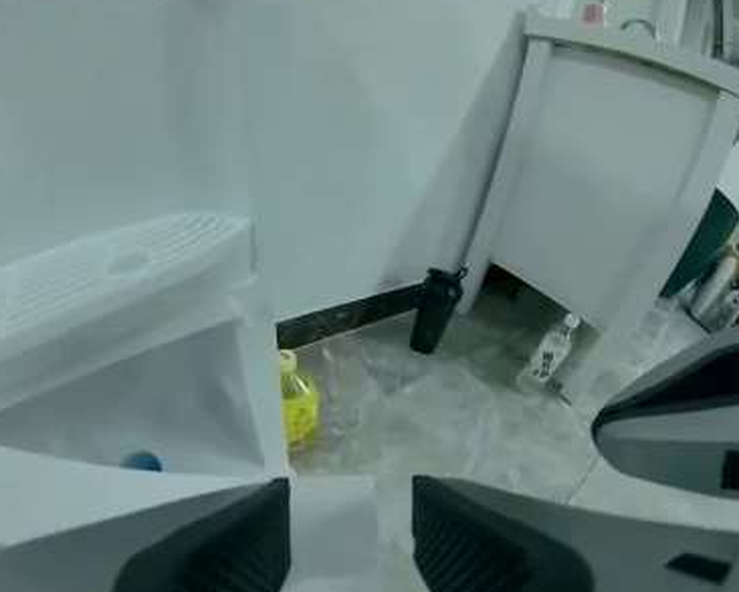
What depth would a depth sensor at the camera report for the spot at pixel column 536, row 186?
686 mm or so.
What's the depth of the spot at pixel column 116, row 267 in this frame?
Depth: 106 mm.
Compute the depth of the spot at pixel column 215, row 300 in camera coordinates.
157 mm from the camera.
I want to know how far the spot at pixel column 309, row 45 is from the spot at pixel column 215, row 300.
Somewhere around 423 mm.
In this image, which is closer: the spot at pixel column 200, row 247 or the spot at pixel column 445, row 298?
The spot at pixel column 200, row 247 is nearer.
How far is the spot at pixel column 309, row 45 from me, looking through this camera?
I'd estimate 372 mm.
Distance of the spot at pixel column 455, row 334 from the lens?
The depth is 842 mm.
